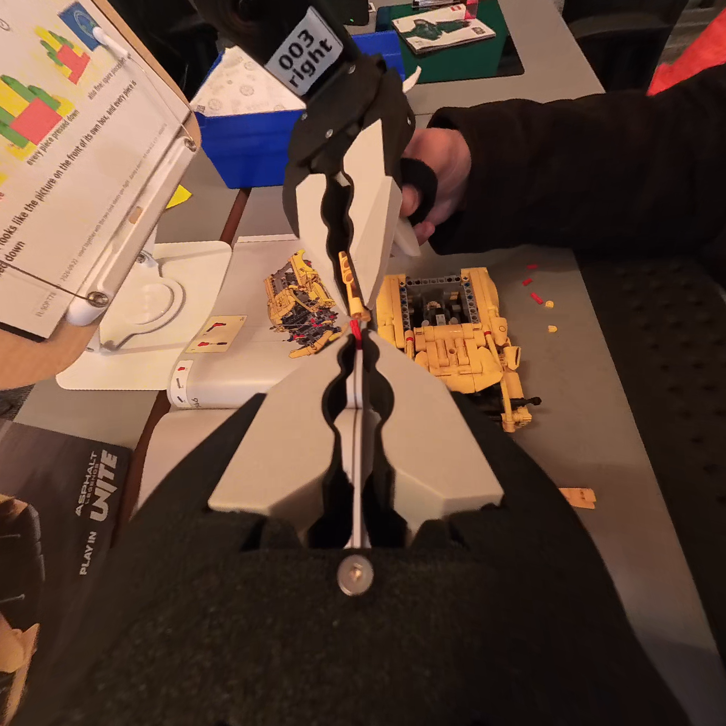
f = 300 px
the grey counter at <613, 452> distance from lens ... 10.3 in.
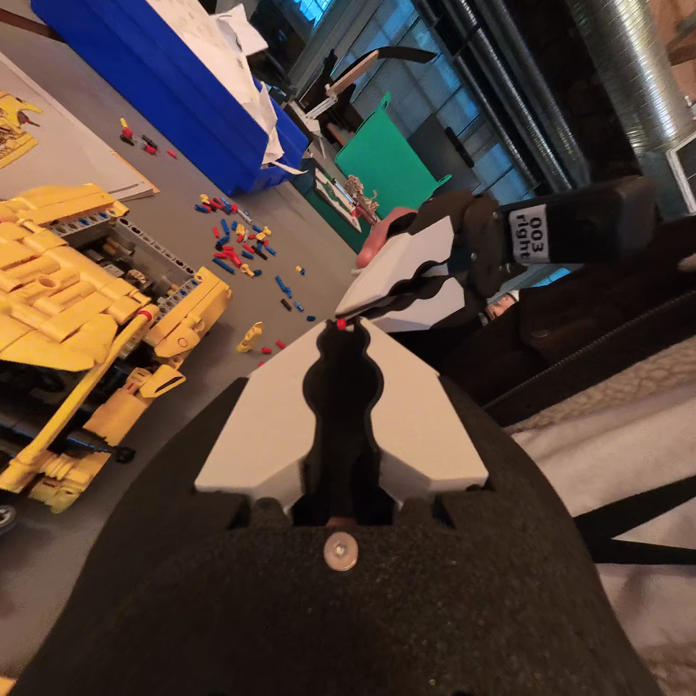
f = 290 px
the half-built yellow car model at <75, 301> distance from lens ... 5.0 in.
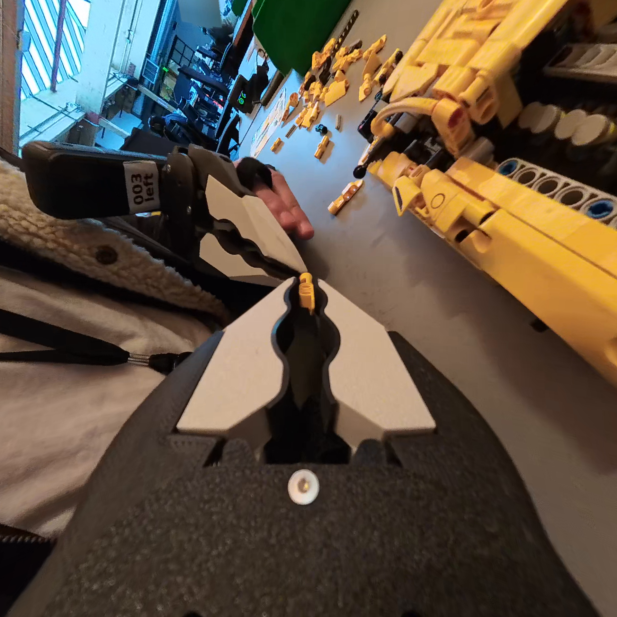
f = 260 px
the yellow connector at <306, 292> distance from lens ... 5.1 in.
